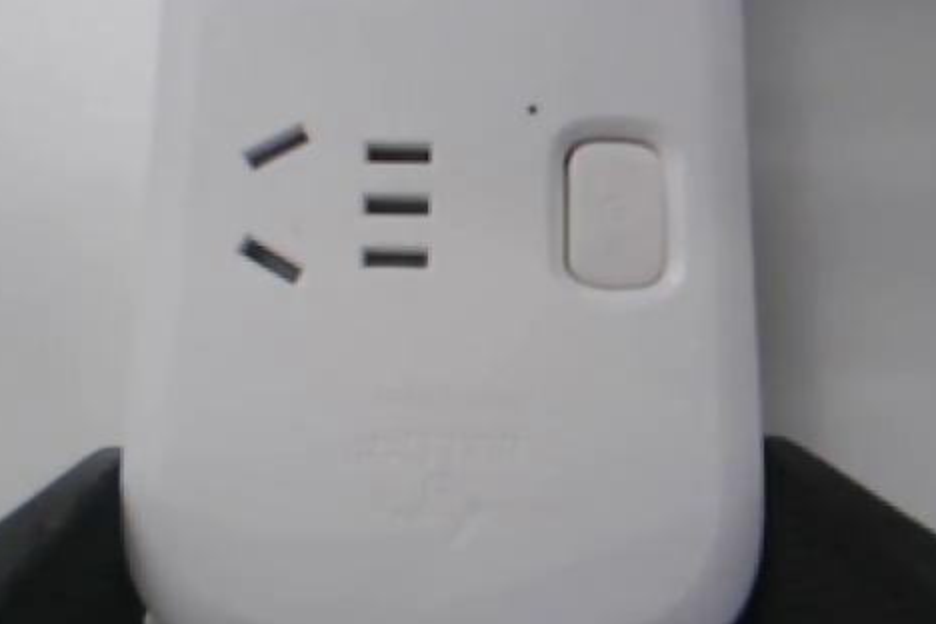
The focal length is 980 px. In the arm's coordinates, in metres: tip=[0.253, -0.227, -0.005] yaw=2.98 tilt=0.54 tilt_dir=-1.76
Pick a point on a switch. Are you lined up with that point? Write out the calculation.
Switch: at (619, 215)
Going straight down, the gripper lands at: (444, 554)
Gap right in the picture ≈ 0.019 m
Gap up in the picture ≈ 0.038 m
Picture right, in the arm's axes = (cos(yaw), sin(yaw)) = (cos(2.98), sin(2.98)) = (-0.987, 0.161)
Picture up, in the arm's axes = (-sin(yaw), cos(yaw)) = (-0.161, -0.987)
Move = gap right * picture right + gap up * picture up = 0.019 * (-0.987, 0.161) + 0.038 * (-0.161, -0.987) = (-0.025, -0.034) m
Target = tip + move = (0.253, -0.227) + (-0.025, -0.034) = (0.228, -0.261) m
Length of the move = sqrt((-0.025)^2 + (-0.034)^2) = 0.042 m
Lined up (within 0.02 m)? 0.042 >= 0.02, so no
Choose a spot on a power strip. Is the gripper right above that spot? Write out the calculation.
Power strip: at (445, 427)
Going straight down, the gripper lands at: (444, 554)
Gap right in the picture ≈ 0.000 m
Gap up in the picture ≈ 0.014 m
Picture right, in the arm's axes = (cos(yaw), sin(yaw)) = (cos(2.98), sin(2.98)) = (-0.987, 0.161)
Picture up, in the arm's axes = (-sin(yaw), cos(yaw)) = (-0.161, -0.987)
Move = gap right * picture right + gap up * picture up = 0.000 * (-0.987, 0.161) + 0.014 * (-0.161, -0.987) = (-0.002, -0.014) m
Target = tip + move = (0.253, -0.227) + (-0.002, -0.014) = (0.251, -0.241) m
Length of the move = sqrt((-0.002)^2 + (-0.014)^2) = 0.014 m
Lined up (within 0.02 m)? 0.014 < 0.02, so yes
